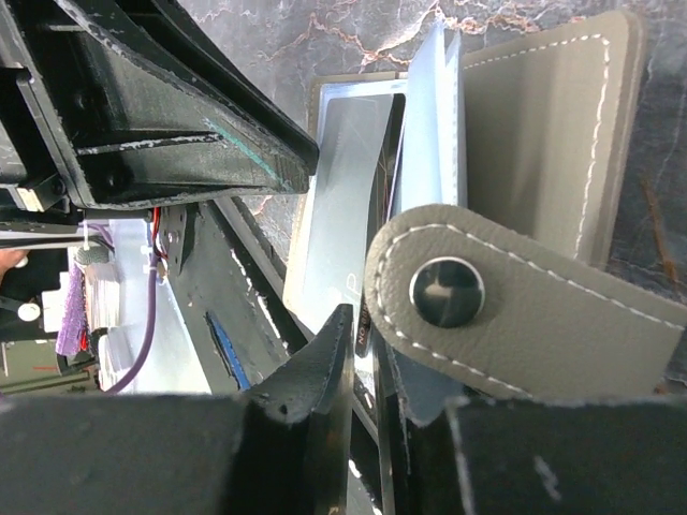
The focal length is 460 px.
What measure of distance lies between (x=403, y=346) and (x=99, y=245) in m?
0.780

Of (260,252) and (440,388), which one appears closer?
(440,388)

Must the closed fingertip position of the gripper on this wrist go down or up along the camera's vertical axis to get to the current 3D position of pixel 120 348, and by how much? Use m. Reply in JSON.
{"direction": "down", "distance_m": 0.111}

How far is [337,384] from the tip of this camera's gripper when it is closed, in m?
0.068

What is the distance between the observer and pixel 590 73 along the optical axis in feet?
0.261

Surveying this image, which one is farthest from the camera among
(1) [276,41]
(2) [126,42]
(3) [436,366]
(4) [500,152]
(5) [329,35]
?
(1) [276,41]

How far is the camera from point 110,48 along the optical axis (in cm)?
14.4

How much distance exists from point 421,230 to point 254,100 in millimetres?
121

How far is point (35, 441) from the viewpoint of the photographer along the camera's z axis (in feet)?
0.109

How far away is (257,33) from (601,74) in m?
0.213

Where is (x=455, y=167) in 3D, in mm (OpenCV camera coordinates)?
(23, -19, 96)

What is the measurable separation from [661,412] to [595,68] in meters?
0.068

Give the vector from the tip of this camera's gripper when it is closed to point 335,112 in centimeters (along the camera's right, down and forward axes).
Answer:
(-0.9, -7.3, 2.9)

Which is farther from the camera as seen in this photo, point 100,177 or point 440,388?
point 100,177

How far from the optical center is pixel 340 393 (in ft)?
0.261

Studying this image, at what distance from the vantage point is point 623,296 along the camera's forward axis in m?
0.065

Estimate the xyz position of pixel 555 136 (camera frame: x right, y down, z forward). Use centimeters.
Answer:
(4.1, -2.3, 8.7)

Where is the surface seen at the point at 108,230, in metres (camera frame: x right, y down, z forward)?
(-0.366, -0.043, 0.742)

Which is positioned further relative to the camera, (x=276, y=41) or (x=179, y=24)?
(x=276, y=41)

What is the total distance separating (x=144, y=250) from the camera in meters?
0.504

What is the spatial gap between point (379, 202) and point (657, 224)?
0.078 metres

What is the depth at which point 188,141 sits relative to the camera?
0.537ft

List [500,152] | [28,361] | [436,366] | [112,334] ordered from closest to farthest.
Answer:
[436,366] < [500,152] < [112,334] < [28,361]

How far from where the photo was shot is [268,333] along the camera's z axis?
0.850 feet

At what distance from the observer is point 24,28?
140 millimetres

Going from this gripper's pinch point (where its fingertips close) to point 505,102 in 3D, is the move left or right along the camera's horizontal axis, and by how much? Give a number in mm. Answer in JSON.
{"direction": "right", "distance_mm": 28}

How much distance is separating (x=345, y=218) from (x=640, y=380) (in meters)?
0.115
